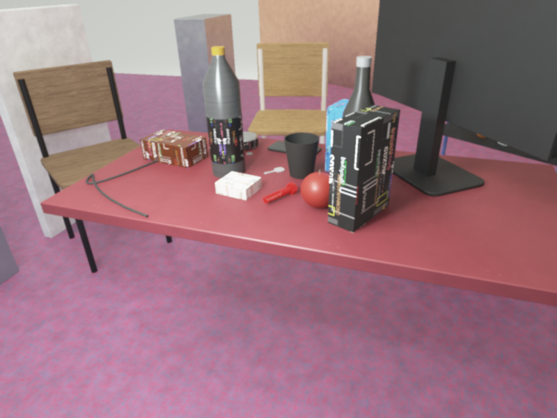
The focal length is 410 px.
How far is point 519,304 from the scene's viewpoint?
1.645 meters

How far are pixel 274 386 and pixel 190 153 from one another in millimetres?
805

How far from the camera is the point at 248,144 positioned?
3.939ft

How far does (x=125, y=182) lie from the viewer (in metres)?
1.038

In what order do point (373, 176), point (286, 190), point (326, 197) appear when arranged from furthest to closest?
point (286, 190)
point (326, 197)
point (373, 176)

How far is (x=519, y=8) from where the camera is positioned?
0.722 metres

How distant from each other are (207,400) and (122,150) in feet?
4.097

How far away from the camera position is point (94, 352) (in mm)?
1485

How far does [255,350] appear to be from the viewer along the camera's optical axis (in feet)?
4.830

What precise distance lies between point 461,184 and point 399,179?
14.2 centimetres

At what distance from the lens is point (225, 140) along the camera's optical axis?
0.995 m

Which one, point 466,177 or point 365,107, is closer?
point 365,107

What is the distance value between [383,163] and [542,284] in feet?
1.121

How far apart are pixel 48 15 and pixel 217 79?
1.545 m

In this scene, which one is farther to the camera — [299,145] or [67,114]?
[67,114]

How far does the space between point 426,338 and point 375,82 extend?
37.12 inches

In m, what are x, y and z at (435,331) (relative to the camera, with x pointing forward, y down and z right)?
(1.530, 0.462, 0.590)

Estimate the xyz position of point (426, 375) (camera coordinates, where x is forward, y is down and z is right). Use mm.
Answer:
(1365, 557, 496)

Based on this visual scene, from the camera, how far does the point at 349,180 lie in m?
0.763

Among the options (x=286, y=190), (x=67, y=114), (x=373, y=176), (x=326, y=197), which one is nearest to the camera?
(x=373, y=176)

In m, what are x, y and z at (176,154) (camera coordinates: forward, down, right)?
(1.105, -0.148, -0.277)

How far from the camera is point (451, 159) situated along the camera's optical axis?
3.665 ft
